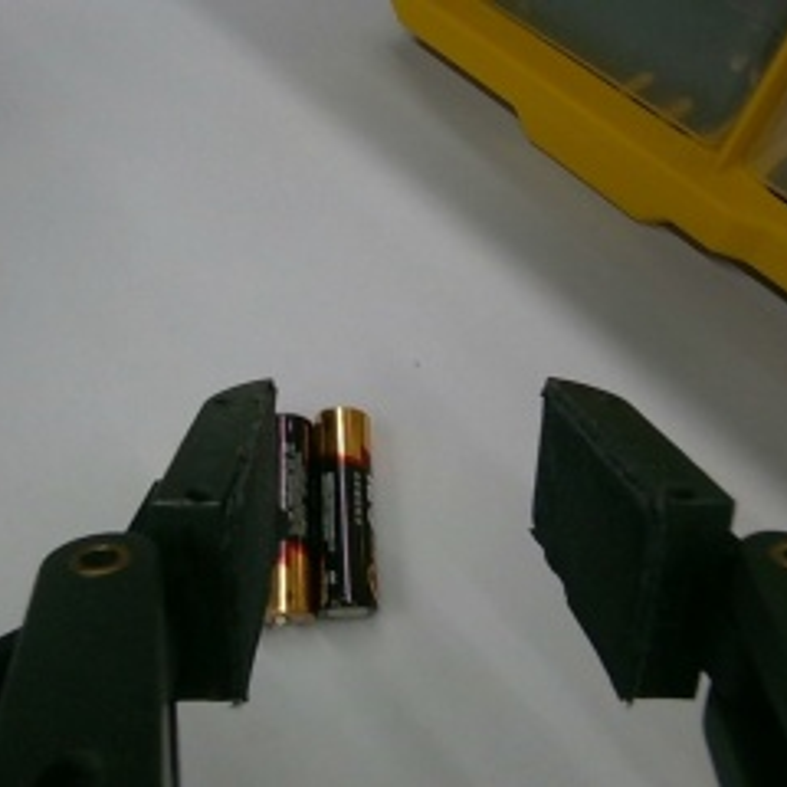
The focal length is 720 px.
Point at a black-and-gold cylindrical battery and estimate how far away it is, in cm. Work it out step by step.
Position in the image: (342, 424)
Endpoints: (341, 407), (350, 614)
Size in pixels = sqrt((350 - 341)^2 + (614 - 407)^2) = 207 px
Physical size ≈ 4.9 cm
Depth = focal length * physical size / size in pixels = 720 * 4.9 / 207 = 17.0 cm
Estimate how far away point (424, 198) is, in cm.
22.7
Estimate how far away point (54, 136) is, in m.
0.242
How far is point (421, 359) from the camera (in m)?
0.196
